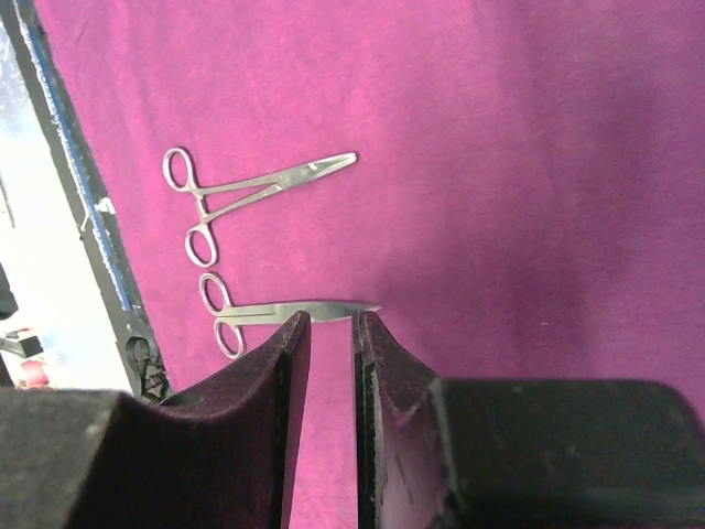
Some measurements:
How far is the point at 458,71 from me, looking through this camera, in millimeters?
120 millimeters.
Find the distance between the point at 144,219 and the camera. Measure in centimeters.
28.1 centimeters.
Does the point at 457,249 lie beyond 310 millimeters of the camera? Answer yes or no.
No.
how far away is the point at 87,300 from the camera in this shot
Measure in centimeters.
43.4 centimeters.
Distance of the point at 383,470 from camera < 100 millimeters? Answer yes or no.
Yes.
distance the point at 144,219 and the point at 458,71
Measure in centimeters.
23.2 centimeters.
